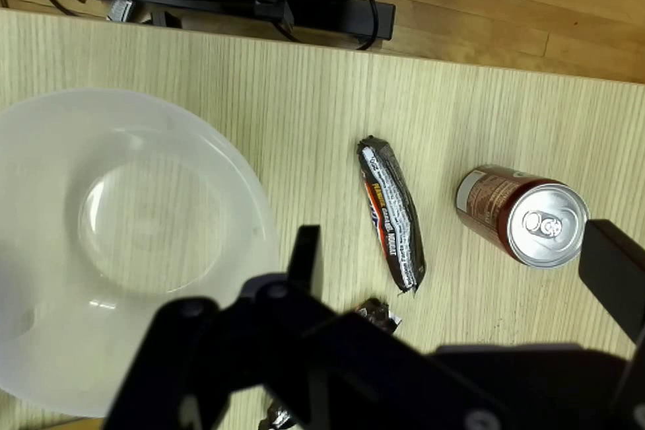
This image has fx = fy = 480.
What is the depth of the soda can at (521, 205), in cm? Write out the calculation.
Actual size ~ 5.2 cm
Endpoints: (509, 254), (530, 174)
Apparent size = sqrt((530 - 509)**2 + (254 - 174)**2) = 83 px
Depth = focal length * actual size / apparent size = 480 * 5.2 / 83 = 30.1 cm
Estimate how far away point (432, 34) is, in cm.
108.3
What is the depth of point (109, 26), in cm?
34.6
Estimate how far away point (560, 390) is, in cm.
8.3
